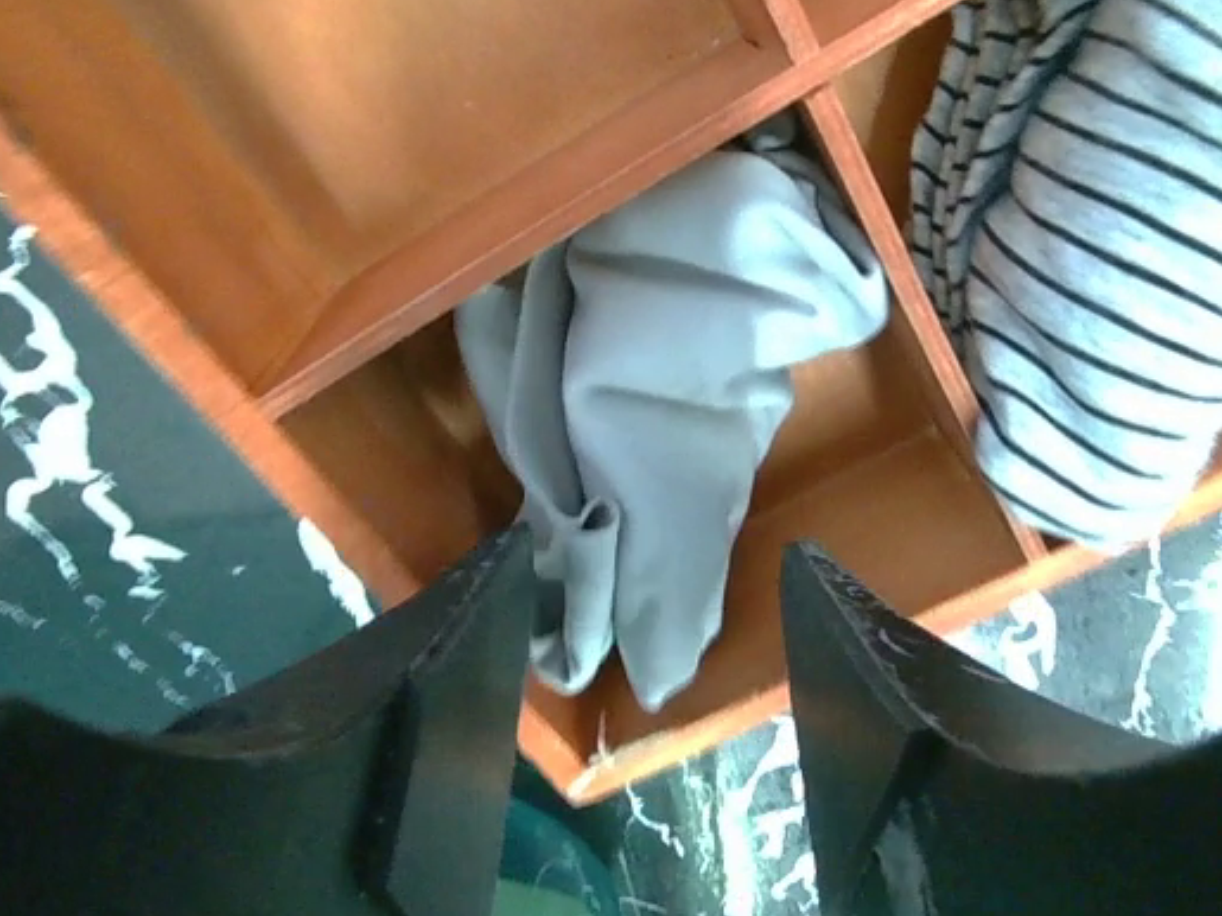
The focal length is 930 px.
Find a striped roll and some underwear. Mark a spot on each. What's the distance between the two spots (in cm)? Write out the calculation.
Striped roll: pixel (1142, 183), depth ≈ 11.1 cm
Underwear: pixel (667, 345), depth ≈ 12.7 cm
Difference in the image plane ≈ 6.0 cm
Depth difference = 12.7 − 11.1 = 1.6 cm
Total distance = √(difference in the image plane² + depth difference²) = √(6.0² + 1.6²) = 6.2 cm
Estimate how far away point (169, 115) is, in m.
0.14
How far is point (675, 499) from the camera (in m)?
0.14
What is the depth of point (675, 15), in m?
0.14
